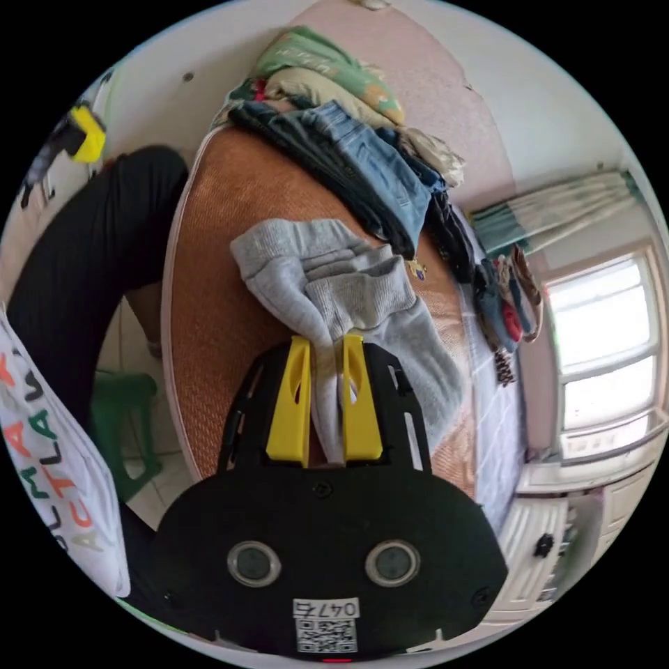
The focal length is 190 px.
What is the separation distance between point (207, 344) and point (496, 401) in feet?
4.728

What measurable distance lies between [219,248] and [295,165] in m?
0.271

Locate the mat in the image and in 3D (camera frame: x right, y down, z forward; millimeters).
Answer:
[209, 279], at (-162, -75, 210)

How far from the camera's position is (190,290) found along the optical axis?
0.644ft

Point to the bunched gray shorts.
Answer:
[341, 293]

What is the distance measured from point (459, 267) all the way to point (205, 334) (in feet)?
2.909

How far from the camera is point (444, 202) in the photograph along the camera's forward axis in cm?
58.0

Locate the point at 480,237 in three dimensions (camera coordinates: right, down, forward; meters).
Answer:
(1.635, -1.147, 1.684)

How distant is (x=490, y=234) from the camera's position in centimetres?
160.0

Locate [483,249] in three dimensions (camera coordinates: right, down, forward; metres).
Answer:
(1.631, -0.992, 1.674)

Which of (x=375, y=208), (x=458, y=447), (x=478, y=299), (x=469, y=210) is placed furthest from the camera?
(x=469, y=210)

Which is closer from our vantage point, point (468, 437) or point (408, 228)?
point (408, 228)

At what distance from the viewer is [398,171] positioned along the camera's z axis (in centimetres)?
46.5

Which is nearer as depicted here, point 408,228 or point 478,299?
point 408,228

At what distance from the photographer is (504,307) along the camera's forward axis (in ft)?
2.446

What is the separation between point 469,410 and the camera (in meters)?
0.628

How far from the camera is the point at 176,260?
7.40 inches

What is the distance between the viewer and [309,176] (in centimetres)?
32.5

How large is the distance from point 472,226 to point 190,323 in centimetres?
268.9
